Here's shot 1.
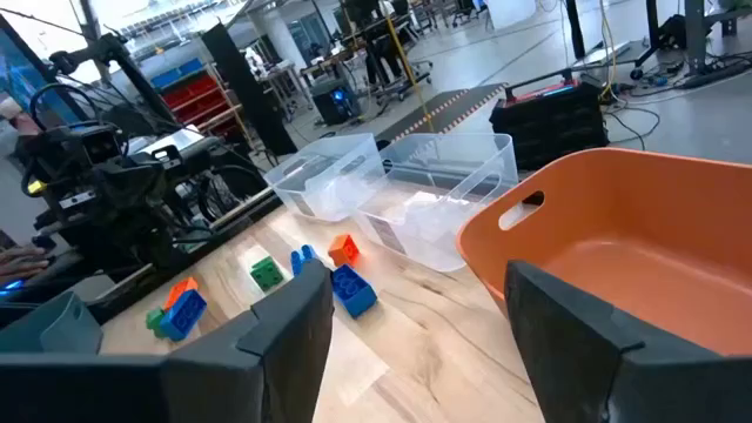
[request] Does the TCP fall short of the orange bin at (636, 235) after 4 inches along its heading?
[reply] yes
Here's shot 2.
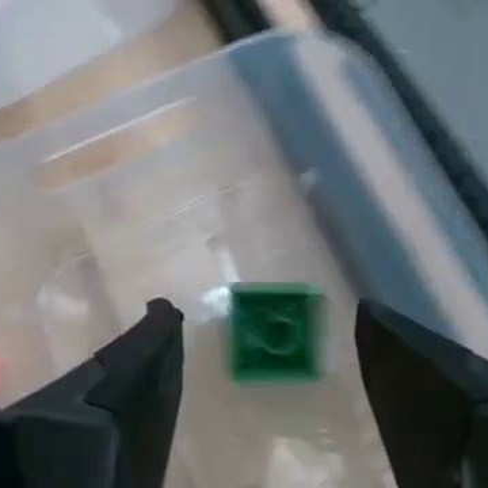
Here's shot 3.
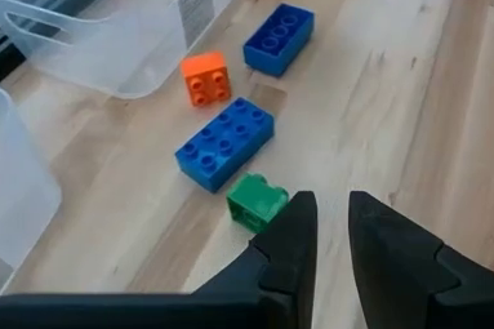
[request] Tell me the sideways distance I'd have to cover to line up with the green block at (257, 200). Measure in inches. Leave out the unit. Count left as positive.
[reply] 1.2
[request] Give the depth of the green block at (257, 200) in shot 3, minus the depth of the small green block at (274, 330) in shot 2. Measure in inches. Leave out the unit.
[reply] 3.3
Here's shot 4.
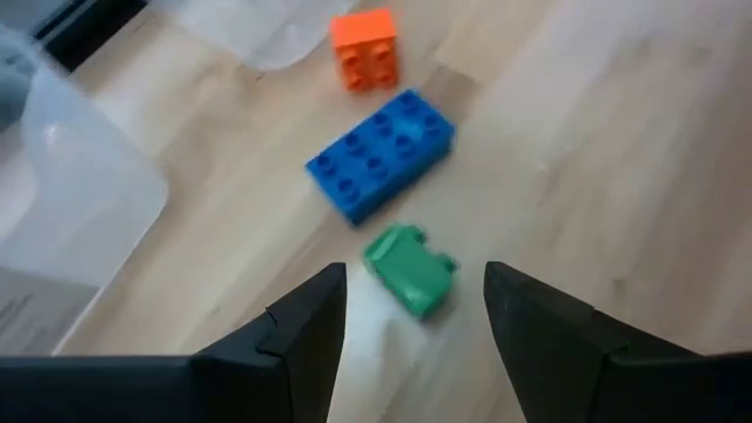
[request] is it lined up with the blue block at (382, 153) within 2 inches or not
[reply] yes
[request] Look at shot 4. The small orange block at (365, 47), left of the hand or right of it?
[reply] left
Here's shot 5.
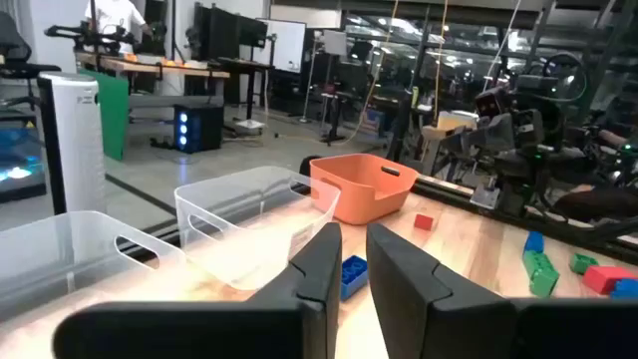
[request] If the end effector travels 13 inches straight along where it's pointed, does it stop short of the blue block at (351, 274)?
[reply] no
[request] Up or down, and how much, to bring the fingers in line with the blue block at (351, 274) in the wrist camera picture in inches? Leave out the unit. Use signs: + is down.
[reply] 6.8
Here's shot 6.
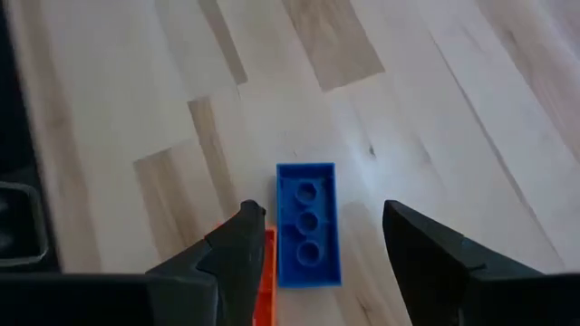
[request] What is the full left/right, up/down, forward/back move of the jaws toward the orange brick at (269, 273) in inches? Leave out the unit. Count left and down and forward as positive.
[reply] 0.9, 2.0, 1.1
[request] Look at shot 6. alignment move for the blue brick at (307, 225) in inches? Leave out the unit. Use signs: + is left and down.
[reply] 0.1, 1.2
